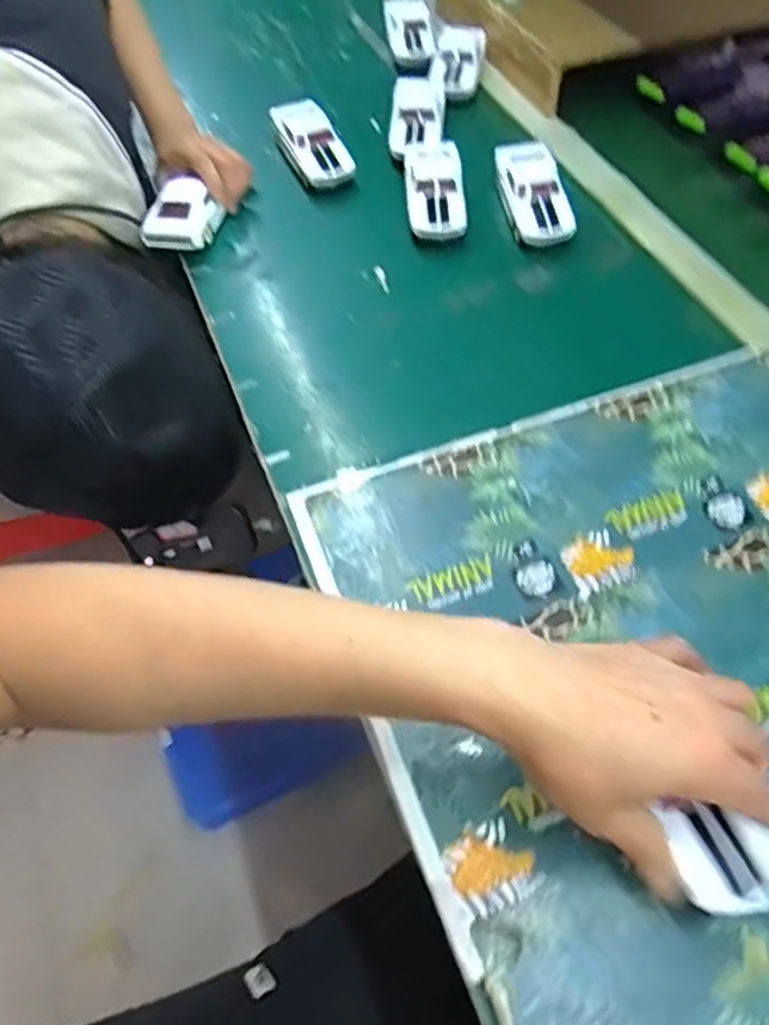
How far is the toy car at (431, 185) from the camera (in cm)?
69.3
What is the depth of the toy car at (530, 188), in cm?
68.3
